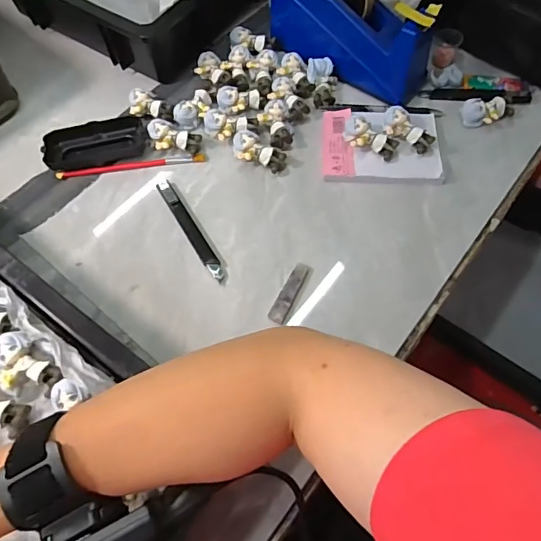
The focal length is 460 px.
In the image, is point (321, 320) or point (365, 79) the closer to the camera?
point (321, 320)

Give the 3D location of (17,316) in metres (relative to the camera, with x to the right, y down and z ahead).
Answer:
(-0.202, 0.035, 0.379)

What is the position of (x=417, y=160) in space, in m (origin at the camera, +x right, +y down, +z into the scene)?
(0.157, -0.119, 0.487)

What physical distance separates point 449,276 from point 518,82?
26.4cm

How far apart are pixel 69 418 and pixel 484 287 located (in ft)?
2.02

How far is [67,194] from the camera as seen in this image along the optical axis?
487 mm

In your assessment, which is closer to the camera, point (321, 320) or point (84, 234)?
point (321, 320)

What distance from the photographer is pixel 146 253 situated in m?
0.45

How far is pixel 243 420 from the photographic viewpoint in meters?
0.27

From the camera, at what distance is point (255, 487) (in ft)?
1.21

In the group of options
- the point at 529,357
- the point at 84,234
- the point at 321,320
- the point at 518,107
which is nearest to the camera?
the point at 321,320

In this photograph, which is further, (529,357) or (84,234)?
(529,357)

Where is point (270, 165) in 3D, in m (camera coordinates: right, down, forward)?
(0.000, -0.114, 0.491)

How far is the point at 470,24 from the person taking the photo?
0.61 meters

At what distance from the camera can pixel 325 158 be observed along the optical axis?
0.50 meters

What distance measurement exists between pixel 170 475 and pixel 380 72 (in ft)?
1.49

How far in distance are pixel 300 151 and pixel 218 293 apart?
189mm

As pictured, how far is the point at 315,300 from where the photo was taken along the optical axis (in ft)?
1.42

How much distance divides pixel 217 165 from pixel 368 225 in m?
0.17

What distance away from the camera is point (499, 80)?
523 millimetres

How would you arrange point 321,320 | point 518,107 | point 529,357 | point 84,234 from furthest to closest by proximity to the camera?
point 529,357, point 518,107, point 84,234, point 321,320

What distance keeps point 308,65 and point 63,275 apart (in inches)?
13.96

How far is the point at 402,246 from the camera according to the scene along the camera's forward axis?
0.46 meters
